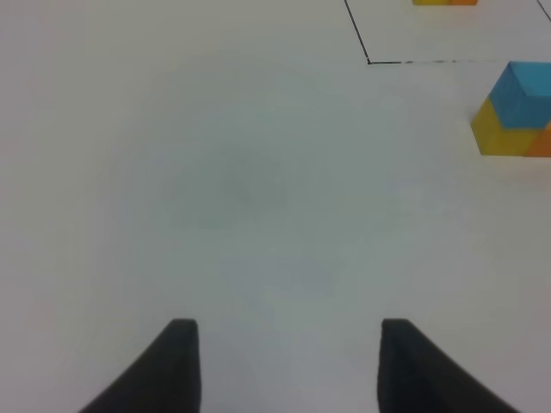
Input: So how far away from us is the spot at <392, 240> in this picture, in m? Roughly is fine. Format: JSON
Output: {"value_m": 0.41}
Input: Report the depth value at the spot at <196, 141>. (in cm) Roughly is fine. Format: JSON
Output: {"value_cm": 46}
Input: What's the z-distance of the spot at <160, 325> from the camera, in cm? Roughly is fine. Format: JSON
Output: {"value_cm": 35}
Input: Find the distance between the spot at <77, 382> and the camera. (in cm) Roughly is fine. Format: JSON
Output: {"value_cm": 33}
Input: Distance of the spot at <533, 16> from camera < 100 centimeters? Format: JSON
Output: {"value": true}
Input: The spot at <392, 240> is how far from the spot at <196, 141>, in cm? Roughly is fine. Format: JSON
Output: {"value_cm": 19}
